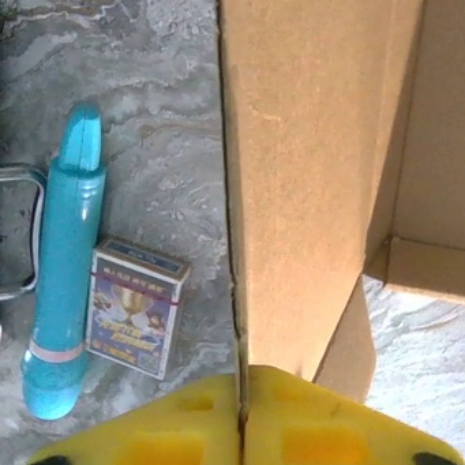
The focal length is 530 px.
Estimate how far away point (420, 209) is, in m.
0.271
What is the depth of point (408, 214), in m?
0.274
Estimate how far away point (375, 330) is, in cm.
32.0
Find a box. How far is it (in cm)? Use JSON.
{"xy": [139, 281], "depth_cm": 33.1}
